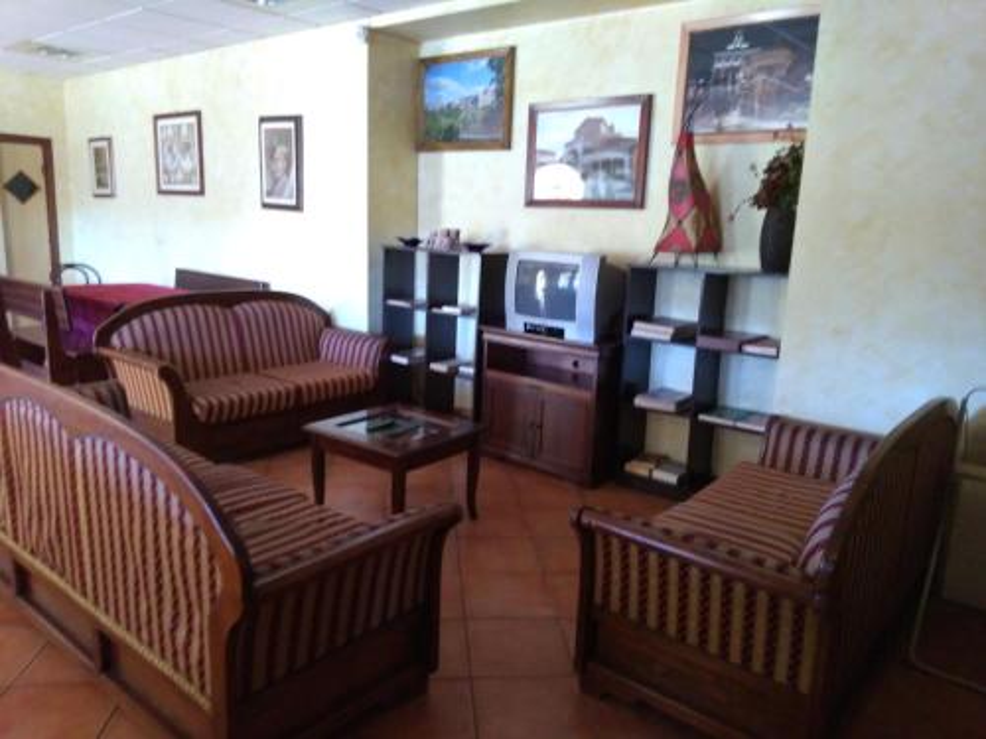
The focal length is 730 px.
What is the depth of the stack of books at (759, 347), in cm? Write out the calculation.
Endpoints: (740, 345), (780, 350)
True size: about 19.1 cm
Apparent size = sqrt((780 - 740)^2 + (350 - 345)^2) = 40 px
Depth = focal length * true size / apparent size = 730 * 19.1 / 40 = 348.6 cm
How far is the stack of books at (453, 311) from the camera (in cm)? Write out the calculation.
Endpoints: (430, 309), (476, 311)
True size: about 29.7 cm
Apparent size = sqrt((476 - 430)^2 + (311 - 309)^2) = 46 px
Depth = focal length * true size / apparent size = 730 * 29.7 / 46 = 471.3 cm
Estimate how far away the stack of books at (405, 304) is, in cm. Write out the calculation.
Endpoints: (384, 300), (427, 306)
True size: about 30.0 cm
Apparent size = sqrt((427 - 384)^2 + (306 - 300)^2) = 43 px
Depth = focal length * true size / apparent size = 730 * 30.0 / 43 = 509.3 cm
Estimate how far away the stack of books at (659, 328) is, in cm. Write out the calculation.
Endpoints: (631, 327), (697, 333)
True size: about 33.9 cm
Apparent size = sqrt((697 - 631)^2 + (333 - 327)^2) = 66 px
Depth = focal length * true size / apparent size = 730 * 33.9 / 66 = 375.0 cm
